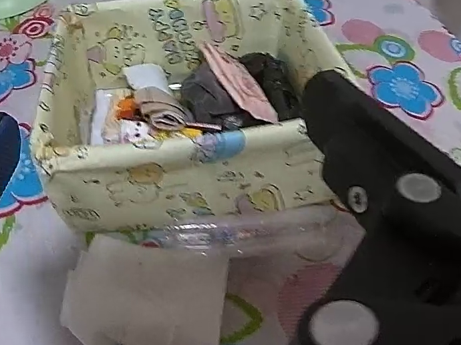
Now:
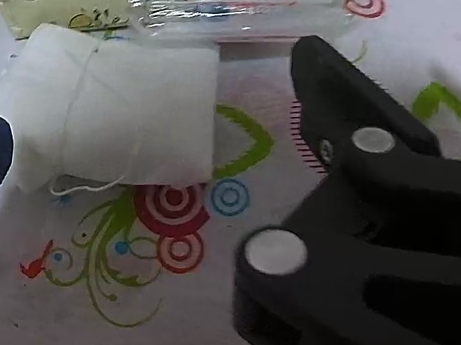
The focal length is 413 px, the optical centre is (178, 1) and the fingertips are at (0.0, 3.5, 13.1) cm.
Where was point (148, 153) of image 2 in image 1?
[178, 338]
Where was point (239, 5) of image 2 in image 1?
[244, 230]
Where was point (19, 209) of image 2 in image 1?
out of view
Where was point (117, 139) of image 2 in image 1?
[158, 328]
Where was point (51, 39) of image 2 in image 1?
[107, 254]
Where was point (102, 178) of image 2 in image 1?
out of view
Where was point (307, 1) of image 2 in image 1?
[296, 222]
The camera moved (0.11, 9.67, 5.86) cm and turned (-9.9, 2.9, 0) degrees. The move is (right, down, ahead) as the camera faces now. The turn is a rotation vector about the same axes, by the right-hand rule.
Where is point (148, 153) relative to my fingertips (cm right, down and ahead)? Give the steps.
Same point in image 1: (178, 338)
Lens distortion: too large to triangulate
Estimated depth ~ 13.4 cm
Right of the camera ~ -1.0 cm
Down from the camera ~ 5.2 cm
Offset = (right, down, depth) - fingertips = (-1.0, 5.2, 13.4) - (0.0, 3.5, 13.1) = (-1.0, 1.7, 0.3) cm
Would closing now pinch that exact spot? maybe
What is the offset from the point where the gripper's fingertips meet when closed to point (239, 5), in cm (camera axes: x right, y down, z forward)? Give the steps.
Same point in image 1: (244, 230)
Lens distortion: too large to triangulate
Estimated depth ~ 18.1 cm
Right of the camera = (x - centre x) * depth / focal length = (239 - 178) * 18.1 / 413 = 2.7 cm
Down from the camera = (y - centre y) * depth / focal length = (5 - 1) * 18.1 / 413 = 0.2 cm
Offset = (right, down, depth) - fingertips = (2.7, 0.2, 18.1) - (0.0, 3.5, 13.1) = (2.7, -3.3, 5.0) cm
Would closing now pinch that exact spot? no
